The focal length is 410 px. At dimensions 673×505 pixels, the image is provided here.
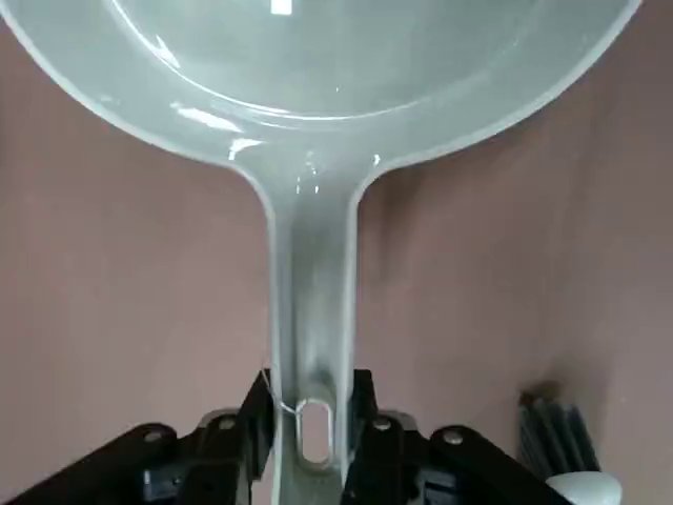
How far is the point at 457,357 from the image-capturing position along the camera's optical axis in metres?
0.244

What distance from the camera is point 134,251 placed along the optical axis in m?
0.230

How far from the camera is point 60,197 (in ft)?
0.722

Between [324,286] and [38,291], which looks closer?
[324,286]

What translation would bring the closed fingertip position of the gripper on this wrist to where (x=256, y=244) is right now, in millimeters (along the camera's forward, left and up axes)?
(68, 37, 58)

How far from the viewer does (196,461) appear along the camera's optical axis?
87mm

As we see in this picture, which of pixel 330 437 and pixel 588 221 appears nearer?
pixel 330 437

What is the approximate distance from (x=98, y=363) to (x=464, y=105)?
264 millimetres

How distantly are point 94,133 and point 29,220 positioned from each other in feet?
0.223

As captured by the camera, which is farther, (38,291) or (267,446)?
(38,291)

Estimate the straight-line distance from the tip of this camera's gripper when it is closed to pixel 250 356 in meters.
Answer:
0.108

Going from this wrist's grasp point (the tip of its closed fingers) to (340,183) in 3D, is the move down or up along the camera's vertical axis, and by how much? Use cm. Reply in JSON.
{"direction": "up", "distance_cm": 7.8}

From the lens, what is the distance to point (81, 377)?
0.269m

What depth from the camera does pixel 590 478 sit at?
0.679ft

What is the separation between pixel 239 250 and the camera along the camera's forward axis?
0.741 feet

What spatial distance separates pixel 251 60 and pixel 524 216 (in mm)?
150

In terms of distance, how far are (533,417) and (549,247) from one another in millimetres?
108

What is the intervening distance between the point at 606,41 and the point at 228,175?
16.5cm

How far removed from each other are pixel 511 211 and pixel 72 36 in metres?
0.200

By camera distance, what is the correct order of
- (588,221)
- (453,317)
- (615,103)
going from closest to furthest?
1. (615,103)
2. (588,221)
3. (453,317)

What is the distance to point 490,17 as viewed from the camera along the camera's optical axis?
154mm

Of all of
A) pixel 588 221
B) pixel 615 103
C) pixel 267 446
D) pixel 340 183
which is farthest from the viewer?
pixel 588 221

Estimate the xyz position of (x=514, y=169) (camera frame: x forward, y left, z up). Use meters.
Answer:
(0.200, -0.087, 0.044)

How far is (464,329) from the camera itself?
0.777 feet

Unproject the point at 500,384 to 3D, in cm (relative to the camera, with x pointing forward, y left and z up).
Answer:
(25.0, -10.0, -7.8)

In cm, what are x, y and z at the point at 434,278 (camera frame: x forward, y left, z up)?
(22.5, -5.3, -1.1)

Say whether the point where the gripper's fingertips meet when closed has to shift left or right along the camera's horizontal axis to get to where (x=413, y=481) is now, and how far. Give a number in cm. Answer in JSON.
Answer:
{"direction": "right", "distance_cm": 2.7}
